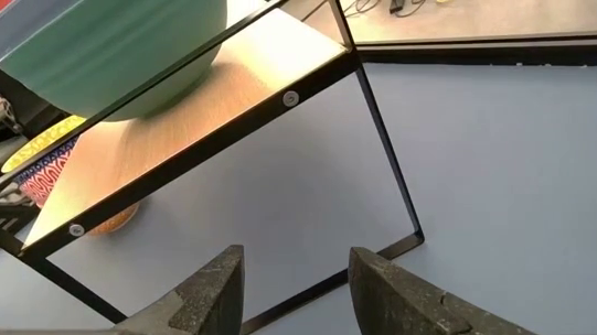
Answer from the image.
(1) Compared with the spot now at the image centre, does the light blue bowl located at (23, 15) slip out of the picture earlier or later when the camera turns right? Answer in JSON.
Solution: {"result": "earlier"}
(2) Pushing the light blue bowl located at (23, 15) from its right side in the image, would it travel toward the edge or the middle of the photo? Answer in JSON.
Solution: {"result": "the edge"}
